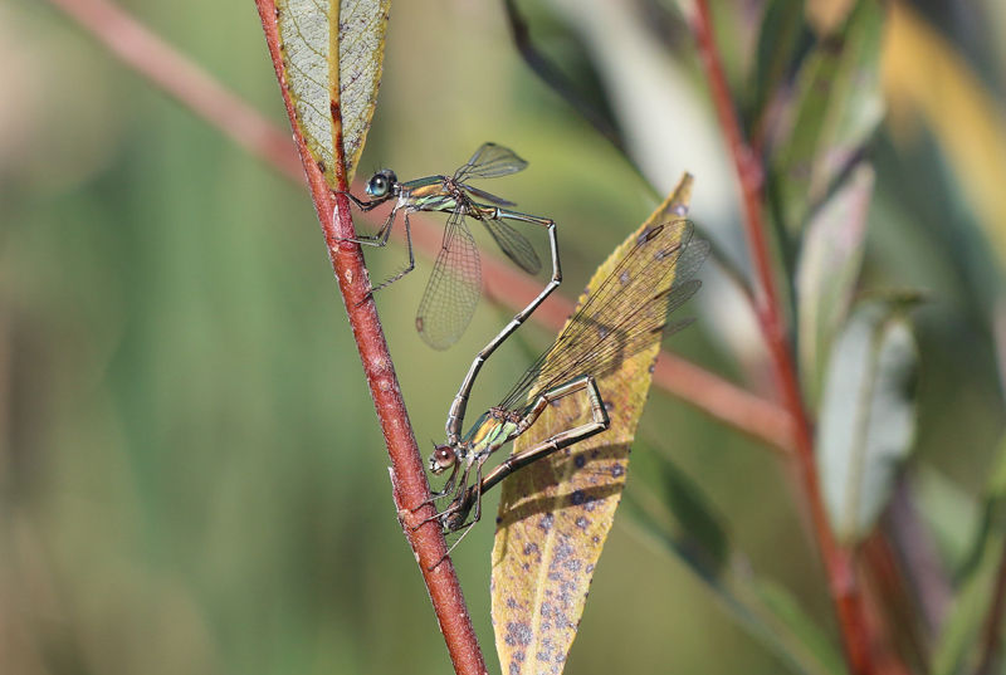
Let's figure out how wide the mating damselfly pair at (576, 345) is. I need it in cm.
2.8
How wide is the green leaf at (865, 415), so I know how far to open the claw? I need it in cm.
1.0
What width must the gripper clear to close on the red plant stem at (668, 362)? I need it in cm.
0.3
